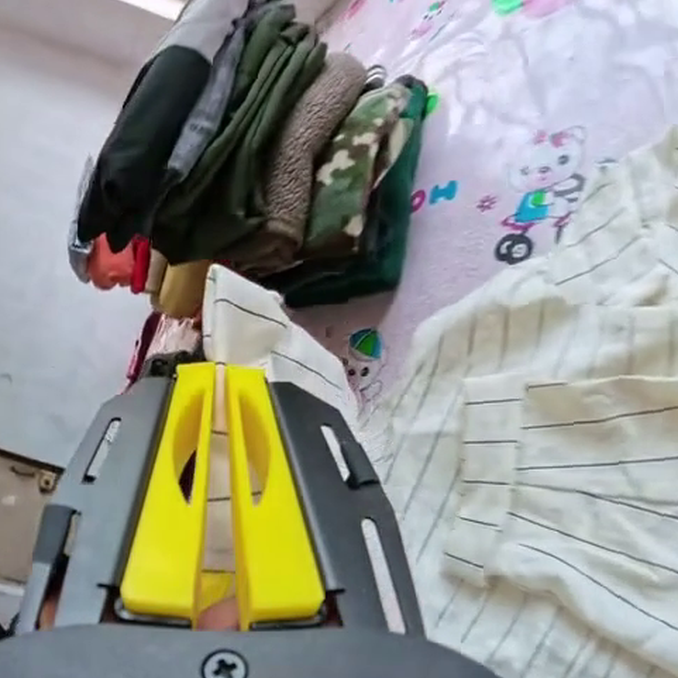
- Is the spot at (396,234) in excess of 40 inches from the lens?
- No.
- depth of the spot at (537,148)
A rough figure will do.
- That's 0.52 meters.
